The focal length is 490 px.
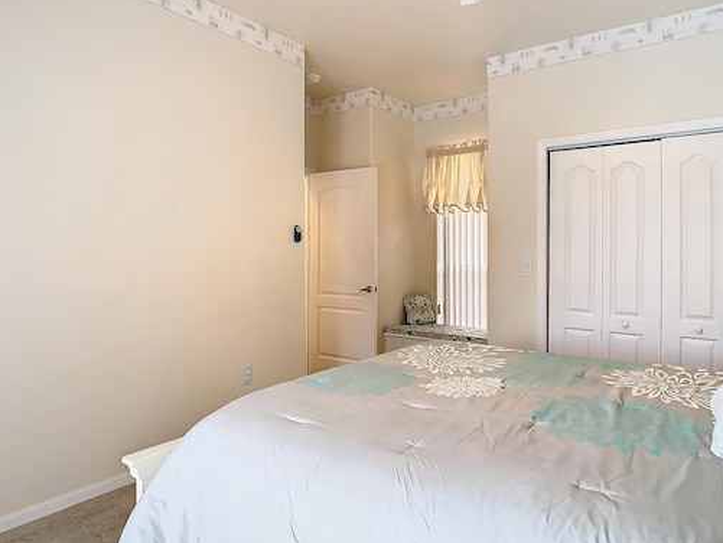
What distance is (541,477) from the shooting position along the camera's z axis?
39.8 inches

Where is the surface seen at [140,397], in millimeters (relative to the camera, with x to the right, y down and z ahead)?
(-1164, 669, 2661)

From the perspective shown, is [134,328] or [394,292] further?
[394,292]

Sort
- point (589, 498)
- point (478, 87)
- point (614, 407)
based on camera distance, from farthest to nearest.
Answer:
point (478, 87), point (614, 407), point (589, 498)

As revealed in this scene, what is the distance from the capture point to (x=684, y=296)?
2.87 m

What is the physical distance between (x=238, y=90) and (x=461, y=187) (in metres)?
2.15

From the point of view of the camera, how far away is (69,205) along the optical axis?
7.82 ft

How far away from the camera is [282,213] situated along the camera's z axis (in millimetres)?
3473

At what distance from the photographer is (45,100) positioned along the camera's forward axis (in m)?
2.30

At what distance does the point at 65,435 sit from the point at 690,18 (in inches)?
161

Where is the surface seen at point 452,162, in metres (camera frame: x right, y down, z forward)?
(0.85, -1.01, 4.48)

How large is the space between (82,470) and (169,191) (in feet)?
4.83

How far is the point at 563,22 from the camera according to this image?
301 cm

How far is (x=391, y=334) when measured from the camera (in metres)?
4.30

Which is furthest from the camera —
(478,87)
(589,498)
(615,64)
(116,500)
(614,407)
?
(478,87)

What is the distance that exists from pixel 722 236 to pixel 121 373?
3.43 metres

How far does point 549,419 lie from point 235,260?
7.48ft

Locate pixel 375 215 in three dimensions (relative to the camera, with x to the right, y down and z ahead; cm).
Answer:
(13, -47, 413)

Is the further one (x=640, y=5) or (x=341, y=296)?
(x=341, y=296)

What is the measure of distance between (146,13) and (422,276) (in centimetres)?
309

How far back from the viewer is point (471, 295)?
14.7 feet

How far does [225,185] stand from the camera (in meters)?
3.09

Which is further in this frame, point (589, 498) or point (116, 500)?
point (116, 500)
